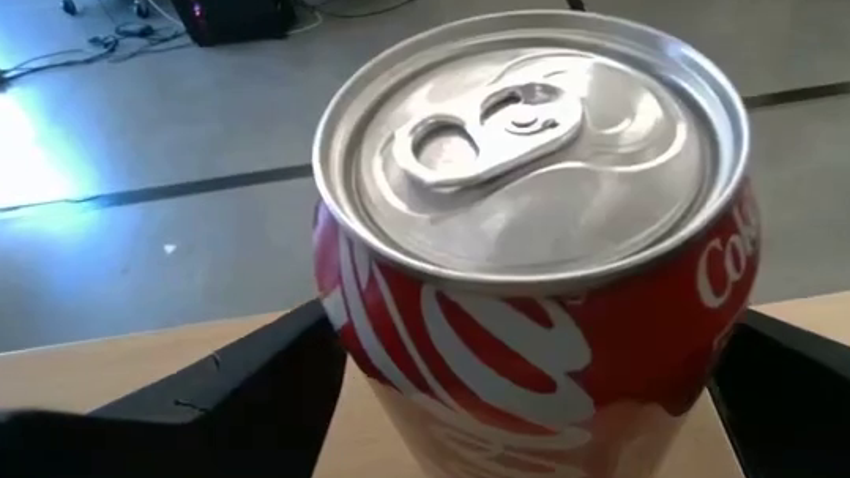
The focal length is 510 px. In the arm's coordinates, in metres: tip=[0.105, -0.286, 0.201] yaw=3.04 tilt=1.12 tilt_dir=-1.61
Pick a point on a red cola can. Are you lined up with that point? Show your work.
Red cola can: at (527, 262)
Going straight down, the gripper lands at: (537, 318)
Error right in the picture ≈ 0.000 m
Error up in the picture ≈ -0.016 m, ignoring height (the point only appears above the landing spot because of the viewpoint)
Picture right, in the arm's axes = (cos(yaw), sin(yaw)) = (cos(3.04), sin(3.04)) = (-0.995, 0.101)
Picture up, in the arm's axes = (-sin(yaw), cos(yaw)) = (-0.101, -0.995)
Move = error right × picture right + error up × picture up = 0.000 × (-0.995, 0.101) + (-0.016) × (-0.101, -0.995) = (0.002, 0.016) m
Target = tip + move = (0.105, -0.286) + (0.002, 0.016) = (0.107, -0.270) m
Distance to move = √(0.002² + 0.016²) = 0.016 m
Lined up (within 0.02 m)? 0.016 < 0.02, so yes
